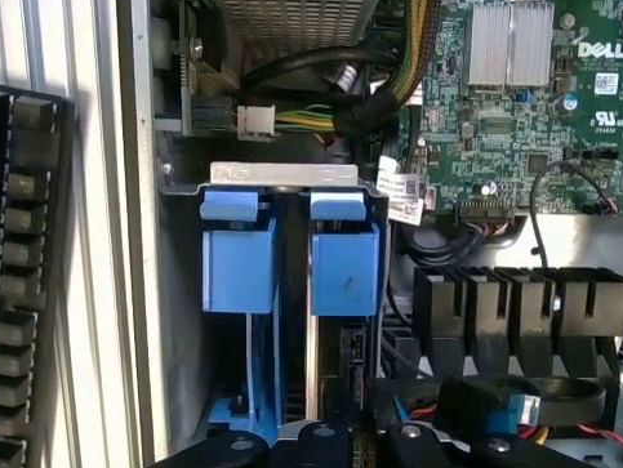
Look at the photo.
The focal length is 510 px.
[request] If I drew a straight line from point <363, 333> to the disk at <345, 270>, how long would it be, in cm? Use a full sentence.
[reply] From point <363, 333> to the disk at <345, 270> it is 2.5 centimeters.
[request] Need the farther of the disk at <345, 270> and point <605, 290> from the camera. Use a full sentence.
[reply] Out of the disk at <345, 270> and point <605, 290>, the one further from the camera is point <605, 290>.
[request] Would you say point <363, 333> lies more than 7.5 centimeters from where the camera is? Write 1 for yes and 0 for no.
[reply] 1
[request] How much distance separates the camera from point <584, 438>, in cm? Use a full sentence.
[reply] From where the picture was taken, point <584, 438> is about 23.7 centimeters away.
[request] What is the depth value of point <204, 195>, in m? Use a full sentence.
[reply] Point <204, 195> lies at roughly 0.157 meters from the camera.
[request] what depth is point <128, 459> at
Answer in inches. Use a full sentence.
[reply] The range from the camera to point <128, 459> is 13.8 inches.
